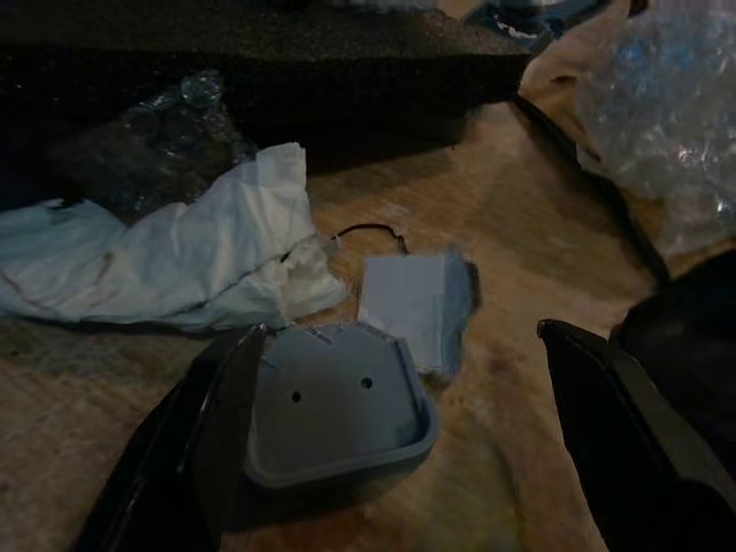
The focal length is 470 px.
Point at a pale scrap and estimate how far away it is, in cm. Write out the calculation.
Location: (413, 303)
Edge pixels: (359, 305), (470, 318)
Span in pixels = sqrt((470 - 359)**2 + (318 - 305)**2) = 112 px
True span ~ 3.2 cm
Distance = focal length * true span / span in pixels = 470 * 3.2 / 112 = 13.4 cm
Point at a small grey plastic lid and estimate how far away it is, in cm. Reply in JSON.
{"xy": [334, 404], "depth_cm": 10.5}
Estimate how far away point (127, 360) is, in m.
0.122
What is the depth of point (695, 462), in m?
0.064
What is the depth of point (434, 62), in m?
0.154
